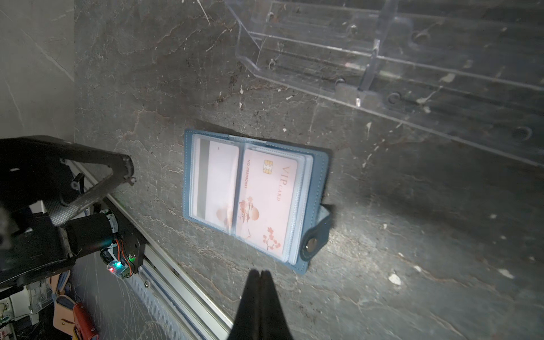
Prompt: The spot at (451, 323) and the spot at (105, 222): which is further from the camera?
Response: The spot at (105, 222)

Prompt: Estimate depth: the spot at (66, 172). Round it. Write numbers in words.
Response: Sixteen centimetres

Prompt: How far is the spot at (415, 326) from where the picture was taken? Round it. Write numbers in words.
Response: Fourteen centimetres

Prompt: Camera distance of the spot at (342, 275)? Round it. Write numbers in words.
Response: Sixteen centimetres

